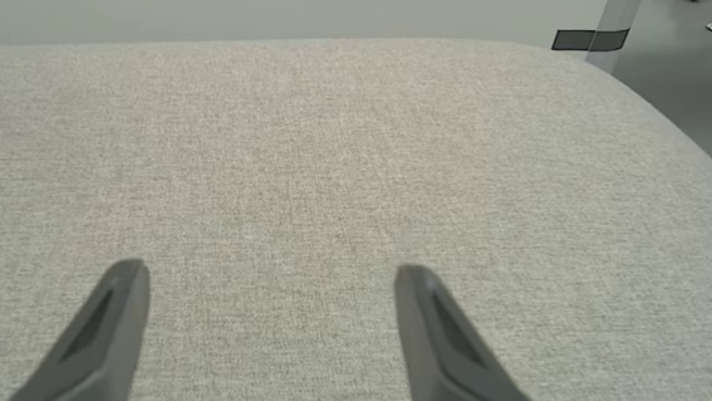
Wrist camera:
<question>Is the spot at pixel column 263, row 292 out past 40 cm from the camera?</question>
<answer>nope</answer>
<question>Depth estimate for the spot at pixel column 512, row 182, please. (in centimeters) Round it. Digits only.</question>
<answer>29</answer>
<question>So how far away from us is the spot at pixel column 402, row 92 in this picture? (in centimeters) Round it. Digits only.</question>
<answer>35</answer>
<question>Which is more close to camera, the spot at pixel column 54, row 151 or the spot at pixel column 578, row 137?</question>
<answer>spot at pixel column 54, row 151</answer>
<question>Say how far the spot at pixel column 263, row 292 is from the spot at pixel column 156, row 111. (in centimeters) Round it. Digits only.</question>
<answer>13</answer>
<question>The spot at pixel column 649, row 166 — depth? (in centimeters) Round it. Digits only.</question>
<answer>33</answer>
